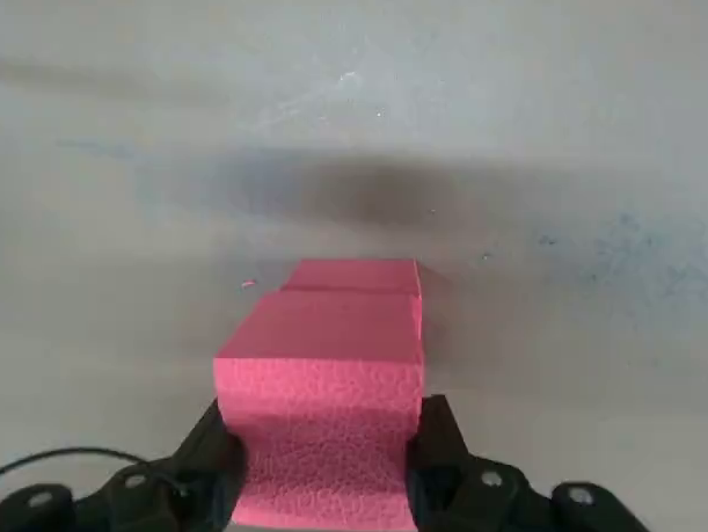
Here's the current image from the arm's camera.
Which sits further from the lens, the red block near <321, 386> or pixel <88, 290>?
pixel <88, 290>

Which one's nearer, pixel <403, 11> or pixel <452, 406>?
pixel <403, 11>

what is distance of pixel <357, 51> to the camera
215 millimetres

distance from camera to pixel <134, 191>?
242 millimetres

For the log: distance between the red block near <321, 386> and pixel <403, 11>?
180 millimetres

